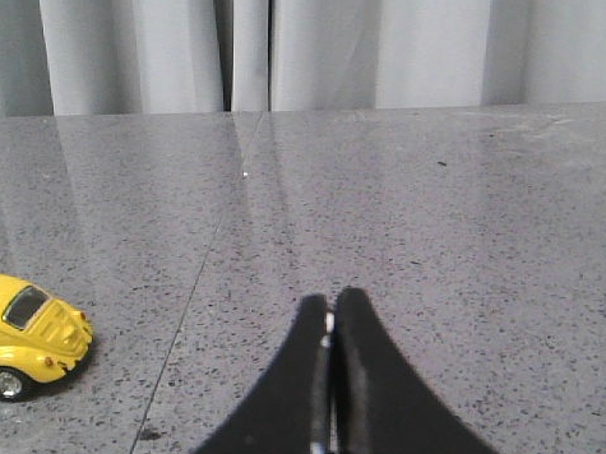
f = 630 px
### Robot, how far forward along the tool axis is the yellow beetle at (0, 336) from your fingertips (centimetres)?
11.8

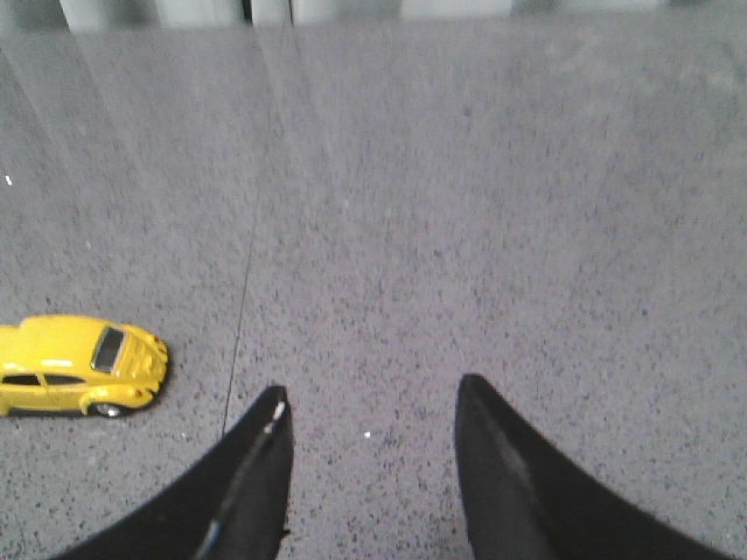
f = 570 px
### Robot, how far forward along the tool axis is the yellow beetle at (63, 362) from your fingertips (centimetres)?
14.9

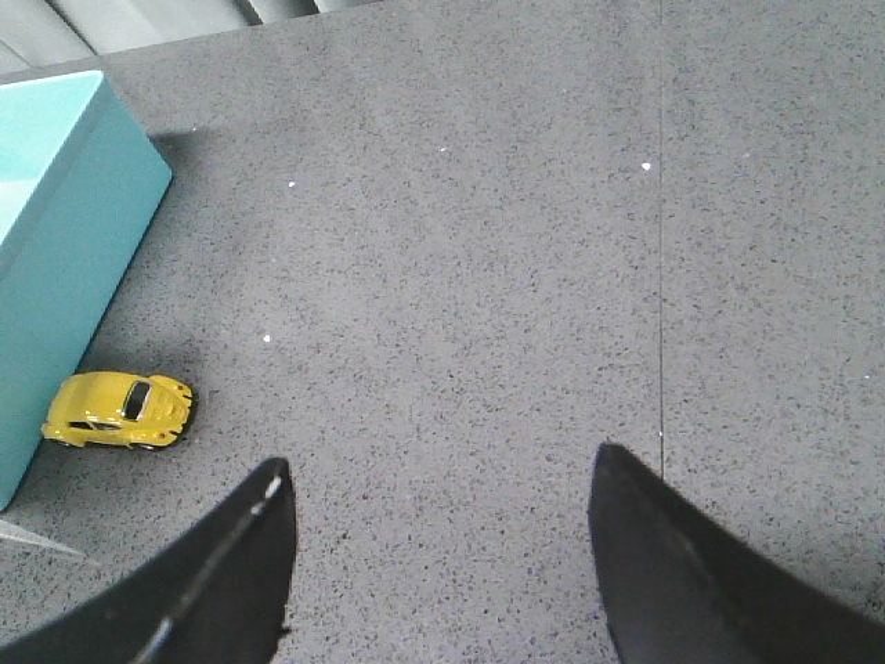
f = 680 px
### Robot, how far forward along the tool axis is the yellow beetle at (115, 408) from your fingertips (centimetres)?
27.7

